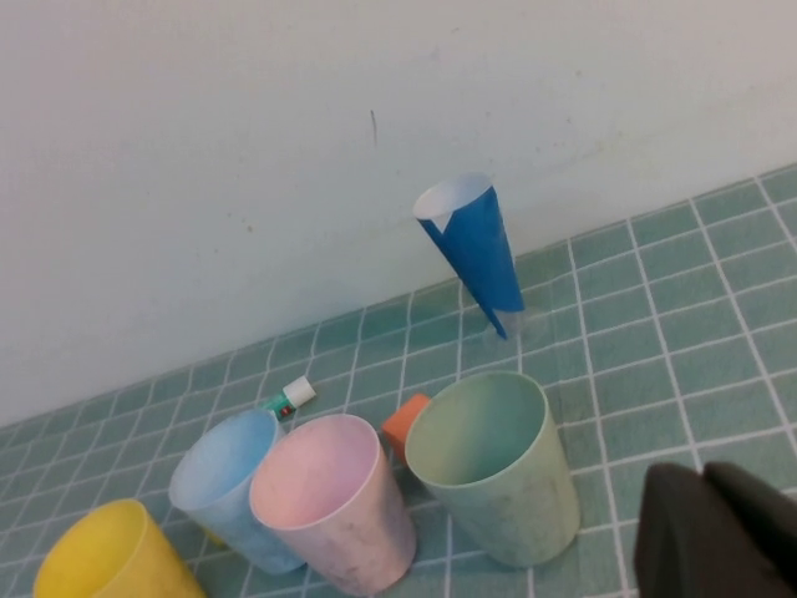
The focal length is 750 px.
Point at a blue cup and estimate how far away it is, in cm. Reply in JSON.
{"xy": [457, 212], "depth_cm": 46.8}
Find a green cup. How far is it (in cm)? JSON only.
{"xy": [486, 451], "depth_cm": 41.8}
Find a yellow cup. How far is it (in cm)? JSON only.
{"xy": [115, 553], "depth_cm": 44.8}
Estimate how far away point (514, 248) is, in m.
0.617
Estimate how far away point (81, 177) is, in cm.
62.3
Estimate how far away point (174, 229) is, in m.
0.644
